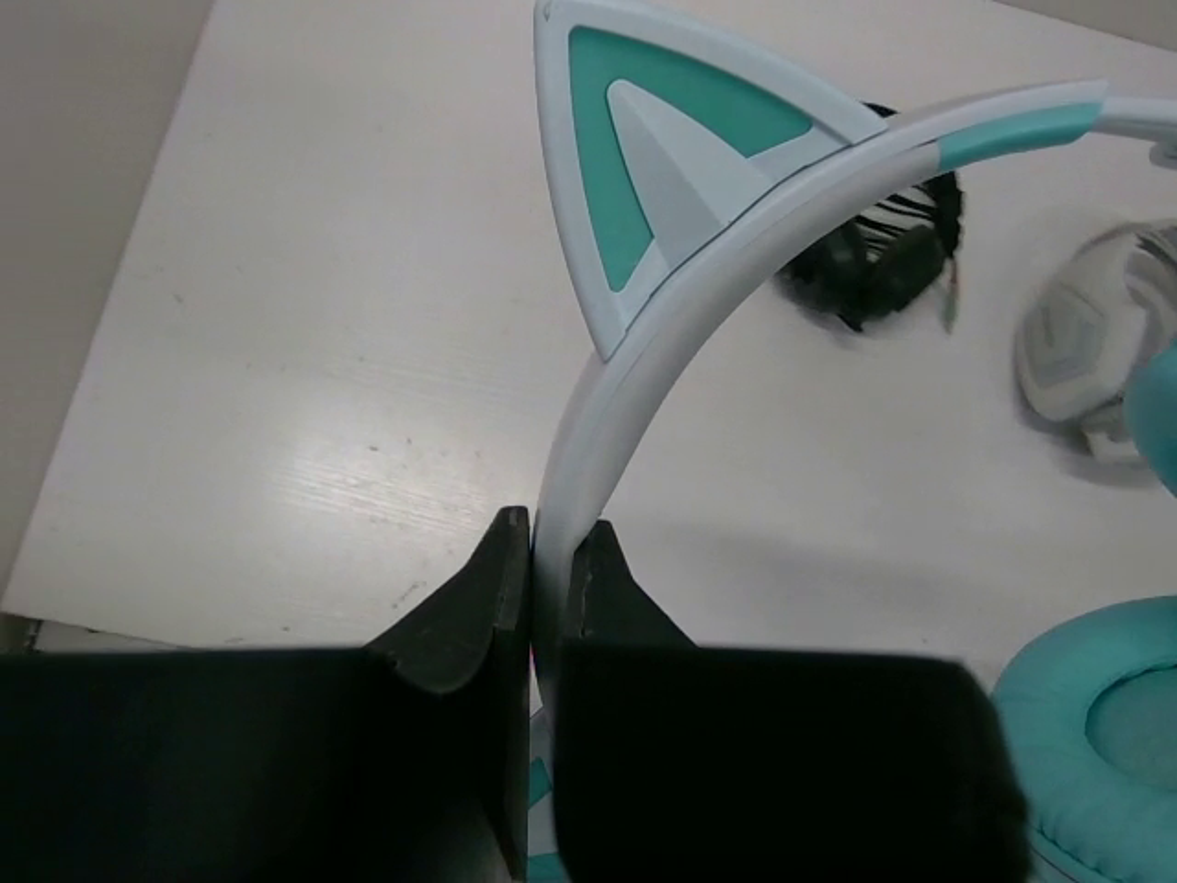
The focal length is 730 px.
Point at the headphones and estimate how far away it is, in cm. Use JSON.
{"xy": [1100, 321], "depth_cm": 52.8}
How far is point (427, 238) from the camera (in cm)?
56.3
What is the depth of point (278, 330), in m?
0.537
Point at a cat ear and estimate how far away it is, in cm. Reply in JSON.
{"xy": [672, 120], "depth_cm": 10.4}
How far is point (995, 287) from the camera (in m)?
0.615
